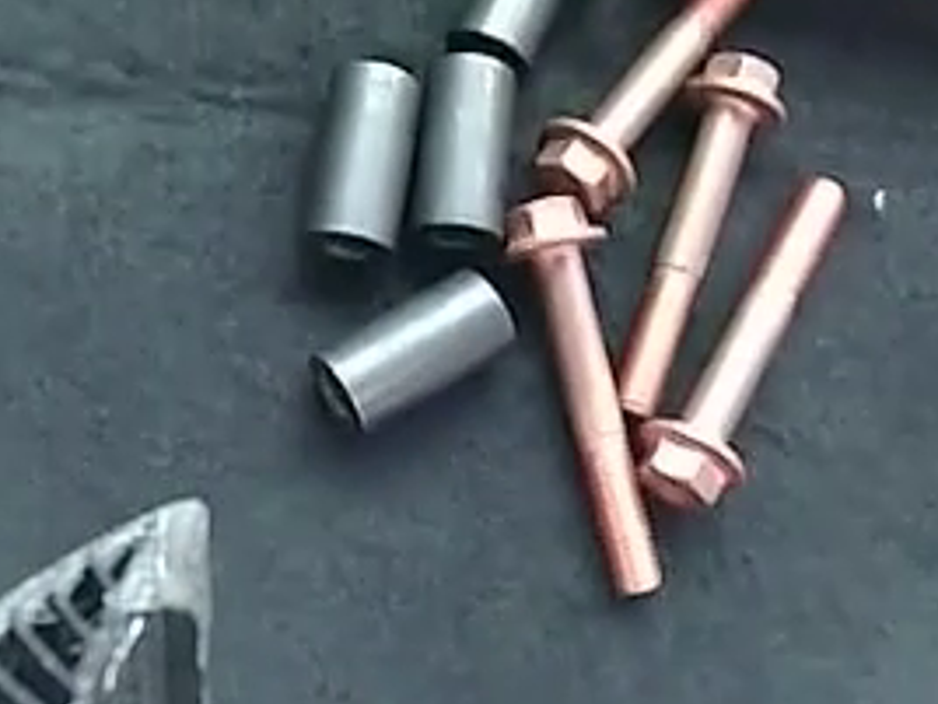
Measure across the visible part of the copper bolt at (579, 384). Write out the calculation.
Real span ≈ 7.6 cm
Edges: (548, 196), (614, 586)
Span in the image = √((614 - 548)² + (586 - 196)²) = 396 px
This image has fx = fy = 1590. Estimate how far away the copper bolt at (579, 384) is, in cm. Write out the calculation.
Distance from the camera = focal length · real span / span in the image = 1590 · 7.6 / 396 = 30.5 cm
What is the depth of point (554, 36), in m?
0.33
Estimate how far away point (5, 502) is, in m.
0.28
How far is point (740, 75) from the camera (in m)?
0.32
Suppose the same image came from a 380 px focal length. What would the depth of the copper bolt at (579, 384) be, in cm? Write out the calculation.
Distance from the camera = focal length · real span / span in the image = 380 · 7.6 / 396 = 7.3 cm
